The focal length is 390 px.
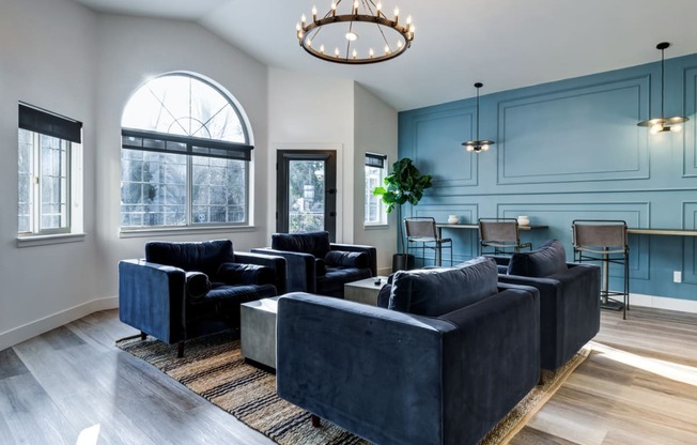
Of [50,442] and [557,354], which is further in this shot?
[557,354]

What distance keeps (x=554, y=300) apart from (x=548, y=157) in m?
3.52

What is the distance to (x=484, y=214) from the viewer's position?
5.79 metres

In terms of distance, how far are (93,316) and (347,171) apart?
11.6ft

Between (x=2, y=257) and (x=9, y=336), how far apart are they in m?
0.61

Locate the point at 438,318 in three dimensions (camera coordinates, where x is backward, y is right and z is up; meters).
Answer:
(-1.52, 0.35, -0.37)

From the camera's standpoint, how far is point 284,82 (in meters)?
5.67

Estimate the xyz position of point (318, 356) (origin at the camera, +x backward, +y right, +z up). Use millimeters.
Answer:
(-1730, -135, -595)

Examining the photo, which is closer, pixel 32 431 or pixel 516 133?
pixel 32 431

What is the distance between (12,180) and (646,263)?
6.30m

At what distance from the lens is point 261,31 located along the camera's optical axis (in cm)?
481

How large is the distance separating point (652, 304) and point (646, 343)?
1.67m

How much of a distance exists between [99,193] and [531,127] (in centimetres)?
539

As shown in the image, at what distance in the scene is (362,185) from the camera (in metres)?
5.88

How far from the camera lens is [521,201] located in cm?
544

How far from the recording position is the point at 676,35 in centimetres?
398

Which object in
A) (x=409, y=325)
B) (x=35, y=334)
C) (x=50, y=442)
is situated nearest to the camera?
(x=409, y=325)

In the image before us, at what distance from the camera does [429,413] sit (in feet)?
4.51

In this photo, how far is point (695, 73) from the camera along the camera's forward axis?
13.8 ft

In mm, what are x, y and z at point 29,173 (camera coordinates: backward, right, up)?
(-3426, -2803, 427)

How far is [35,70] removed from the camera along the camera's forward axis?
3316mm

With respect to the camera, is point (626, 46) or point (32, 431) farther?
point (626, 46)

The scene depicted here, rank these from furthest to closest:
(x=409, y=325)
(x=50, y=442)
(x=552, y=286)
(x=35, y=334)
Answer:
(x=35, y=334) → (x=552, y=286) → (x=50, y=442) → (x=409, y=325)
